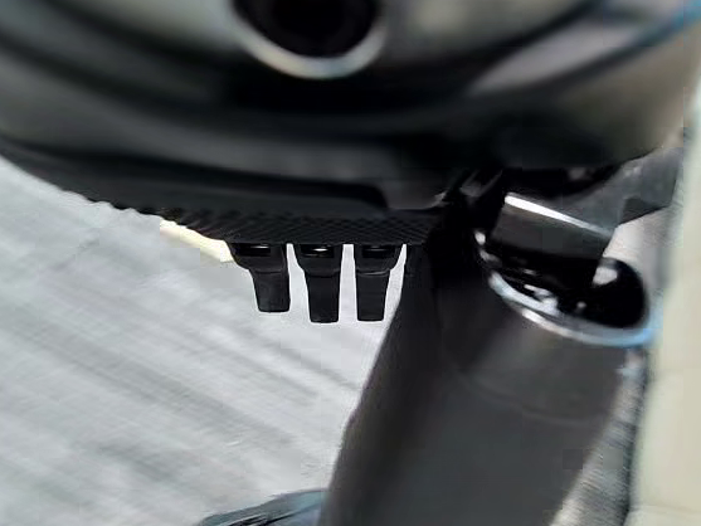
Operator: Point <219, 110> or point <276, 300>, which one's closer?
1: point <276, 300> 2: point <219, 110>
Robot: 2
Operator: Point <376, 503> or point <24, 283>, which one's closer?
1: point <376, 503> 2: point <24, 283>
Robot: 1
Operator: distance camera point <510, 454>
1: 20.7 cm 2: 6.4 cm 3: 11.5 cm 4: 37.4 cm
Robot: 2
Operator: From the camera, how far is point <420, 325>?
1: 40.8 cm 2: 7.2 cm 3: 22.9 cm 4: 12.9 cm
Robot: 2
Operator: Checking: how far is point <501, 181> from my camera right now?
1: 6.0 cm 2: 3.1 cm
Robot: 1
